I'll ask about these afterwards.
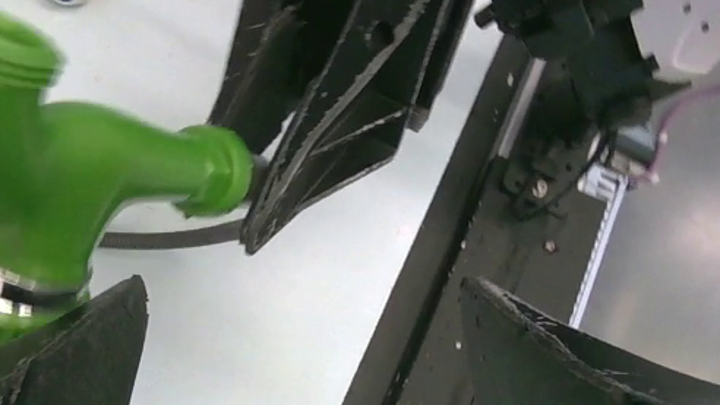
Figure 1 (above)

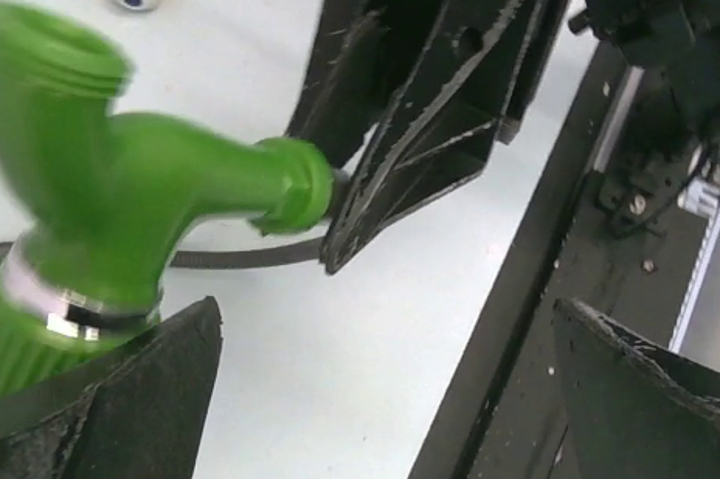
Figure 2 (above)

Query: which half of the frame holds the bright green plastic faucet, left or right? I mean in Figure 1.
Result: left
